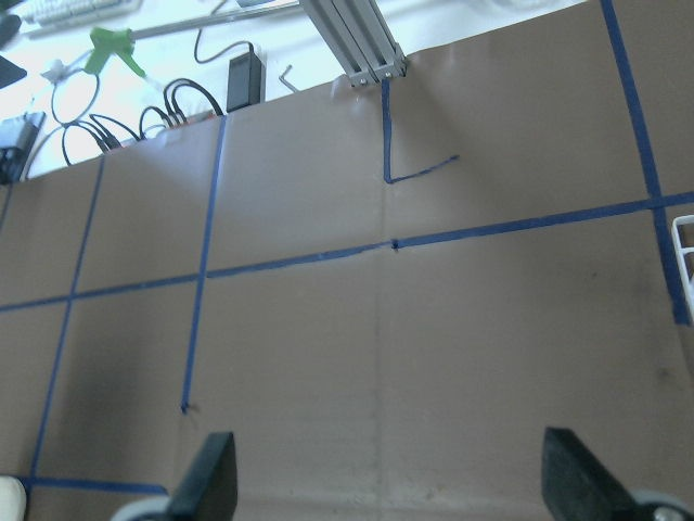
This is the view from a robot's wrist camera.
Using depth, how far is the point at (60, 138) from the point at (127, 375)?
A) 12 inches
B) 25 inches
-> B
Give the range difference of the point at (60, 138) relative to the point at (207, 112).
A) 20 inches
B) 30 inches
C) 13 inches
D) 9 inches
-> D
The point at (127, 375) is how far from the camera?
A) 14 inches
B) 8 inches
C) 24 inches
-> C
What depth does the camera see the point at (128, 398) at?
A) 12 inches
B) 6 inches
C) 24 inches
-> C
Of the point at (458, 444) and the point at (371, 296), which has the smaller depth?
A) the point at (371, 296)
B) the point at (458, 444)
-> B
